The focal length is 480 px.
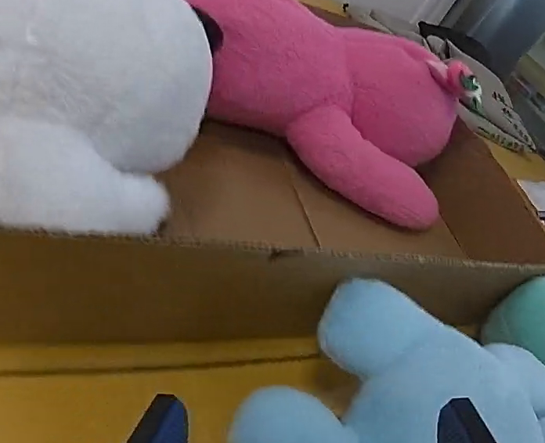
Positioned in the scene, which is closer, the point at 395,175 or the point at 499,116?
the point at 395,175

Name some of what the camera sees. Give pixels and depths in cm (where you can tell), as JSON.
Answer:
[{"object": "white panda plush", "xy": [51, 86]}, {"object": "cardboard box", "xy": [121, 274], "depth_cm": 17.4}, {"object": "pink plush", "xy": [325, 94], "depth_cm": 35.7}]

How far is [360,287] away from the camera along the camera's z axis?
0.694 feet

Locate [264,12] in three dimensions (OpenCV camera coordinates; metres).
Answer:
(-0.008, -0.154, 0.331)

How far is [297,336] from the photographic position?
252 mm

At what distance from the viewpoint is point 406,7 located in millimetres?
1012

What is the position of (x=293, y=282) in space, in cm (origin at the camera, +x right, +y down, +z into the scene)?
(0.9, 2.7, 20.9)

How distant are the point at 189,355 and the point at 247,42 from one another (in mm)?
217

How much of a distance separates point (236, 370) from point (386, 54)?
0.29 meters

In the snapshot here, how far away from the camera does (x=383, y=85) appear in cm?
37.2

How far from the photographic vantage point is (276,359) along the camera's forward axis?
0.24 meters

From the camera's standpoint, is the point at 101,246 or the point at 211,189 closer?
the point at 101,246

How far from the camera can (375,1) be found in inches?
38.79

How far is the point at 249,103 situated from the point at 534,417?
27.8cm

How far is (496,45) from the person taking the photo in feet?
3.31

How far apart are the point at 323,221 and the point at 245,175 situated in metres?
0.07

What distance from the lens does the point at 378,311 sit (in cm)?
20.0

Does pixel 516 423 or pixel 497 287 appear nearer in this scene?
pixel 516 423
